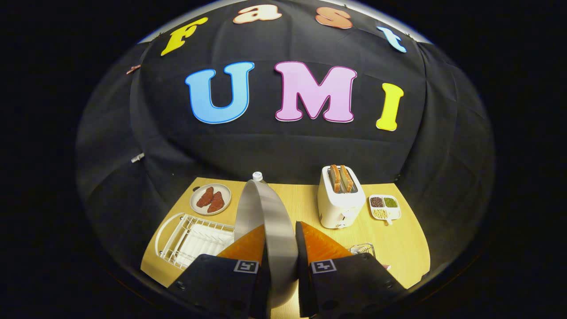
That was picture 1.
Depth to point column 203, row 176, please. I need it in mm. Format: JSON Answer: {"answer_mm": 775}
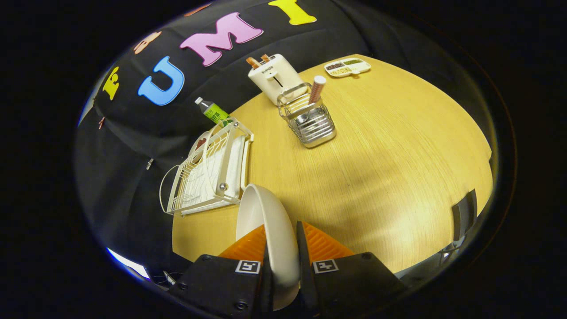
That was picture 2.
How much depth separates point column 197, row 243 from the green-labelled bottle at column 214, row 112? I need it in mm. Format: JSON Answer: {"answer_mm": 141}
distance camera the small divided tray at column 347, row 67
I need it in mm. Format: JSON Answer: {"answer_mm": 331}
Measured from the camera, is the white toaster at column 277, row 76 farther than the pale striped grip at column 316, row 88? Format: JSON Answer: {"answer": true}
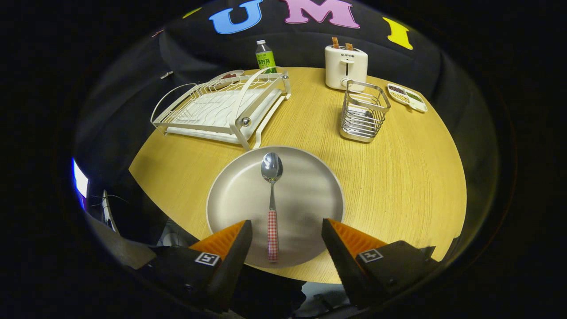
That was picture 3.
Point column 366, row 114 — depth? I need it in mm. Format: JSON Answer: {"answer_mm": 270}
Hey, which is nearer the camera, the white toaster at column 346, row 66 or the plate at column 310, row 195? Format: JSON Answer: {"answer": "plate"}
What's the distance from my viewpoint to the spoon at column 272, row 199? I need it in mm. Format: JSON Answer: {"answer_mm": 210}
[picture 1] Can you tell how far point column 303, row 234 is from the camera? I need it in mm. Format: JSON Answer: {"answer_mm": 113}
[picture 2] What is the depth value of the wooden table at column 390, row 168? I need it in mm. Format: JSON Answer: {"answer_mm": 168}
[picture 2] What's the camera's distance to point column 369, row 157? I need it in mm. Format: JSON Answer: {"answer_mm": 195}
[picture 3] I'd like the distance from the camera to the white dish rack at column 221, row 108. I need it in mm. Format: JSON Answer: {"answer_mm": 366}
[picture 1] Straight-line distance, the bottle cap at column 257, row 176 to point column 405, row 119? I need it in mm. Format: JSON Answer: {"answer_mm": 832}
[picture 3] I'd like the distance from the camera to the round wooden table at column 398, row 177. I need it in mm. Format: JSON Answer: {"answer_mm": 196}
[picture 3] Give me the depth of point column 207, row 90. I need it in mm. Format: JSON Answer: {"answer_mm": 507}
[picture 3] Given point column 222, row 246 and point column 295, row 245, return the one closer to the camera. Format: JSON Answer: {"answer": "point column 222, row 246"}
